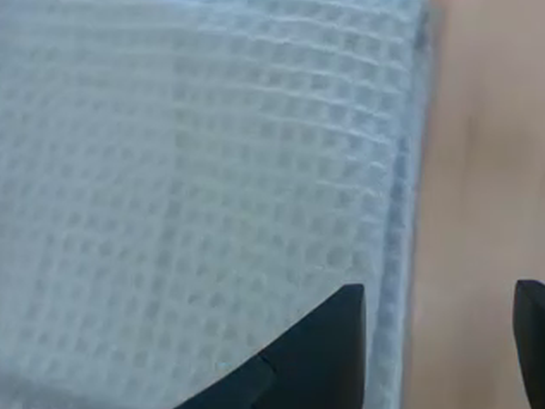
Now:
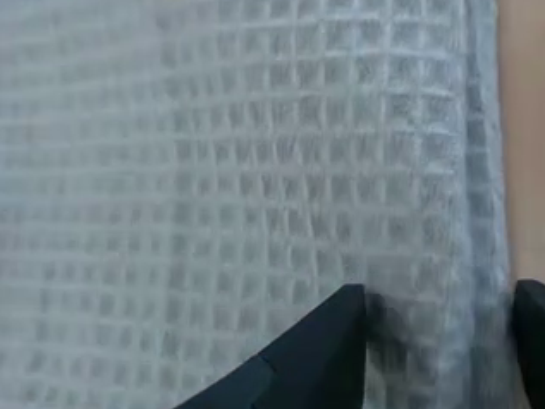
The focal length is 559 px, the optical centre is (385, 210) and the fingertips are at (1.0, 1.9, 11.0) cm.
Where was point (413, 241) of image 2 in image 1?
[345, 262]
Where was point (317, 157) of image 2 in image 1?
[284, 192]
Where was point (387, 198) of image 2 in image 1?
[331, 230]
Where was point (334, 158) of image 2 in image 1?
[297, 196]
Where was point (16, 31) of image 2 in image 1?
[38, 35]
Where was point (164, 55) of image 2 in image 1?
[175, 90]
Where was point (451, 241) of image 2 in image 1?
[371, 267]
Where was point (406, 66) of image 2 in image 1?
[359, 143]
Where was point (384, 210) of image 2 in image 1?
[327, 238]
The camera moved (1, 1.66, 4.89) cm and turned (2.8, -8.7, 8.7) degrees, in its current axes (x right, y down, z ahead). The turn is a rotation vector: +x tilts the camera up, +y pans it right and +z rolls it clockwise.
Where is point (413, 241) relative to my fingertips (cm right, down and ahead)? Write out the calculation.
Match in image 1: (345, 262)
Lens distortion: small
Corrected for the turn = (345, 262) rotated by (-2.8, 8.7, -8.7) degrees = (440, 289)
Shift in y = 289 - 241 = 48 px
Pixels from centre = 289 - 210 = 79 px
Depth = (focal length * move down - pixels from centre * move ahead) / shift = (559 * 1.66 - 79 * 4.89) / 48 = (927.94 - 386.31) / 48 = 541.63 / 48 = 11.3 cm
Right of the camera = (x - centre x) * depth / focal length = (413 - 385) * 11.3 / 559 = 0.6 cm
Down from the camera = (y - centre y) * depth / focal length = (241 - 210) * 11.3 / 559 = 0.6 cm
Offset = (right, down, depth) - fingertips = (0.6, 0.6, 11.3) - (1.0, 1.9, 11.0) = (-0.4, -1.3, 0.3) cm
Between the fingers? maybe
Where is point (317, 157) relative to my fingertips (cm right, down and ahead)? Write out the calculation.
Match in image 1: (284, 192)
Lens distortion: small
Corrected for the turn = (284, 192) rotated by (-2.8, 8.7, -8.7) degrees = (370, 228)
Shift in y = 228 - 157 = 71 px
Pixels from centre = 228 - 210 = 18 px
Depth = (focal length * move down - pixels from centre * move ahead) / shift = (559 * 1.66 - 18 * 4.89) / 71 = (927.94 - 88.02) / 71 = 839.92 / 71 = 11.8 cm
Right of the camera = (x - centre x) * depth / focal length = (317 - 385) * 11.8 / 559 = -1.4 cm
Down from the camera = (y - centre y) * depth / focal length = (157 - 210) * 11.8 / 559 = -1.1 cm
Offset = (right, down, depth) - fingertips = (-1.4, -1.1, 11.8) - (1.0, 1.9, 11.0) = (-2.4, -3.0, 0.8) cm
Between the fingers? no
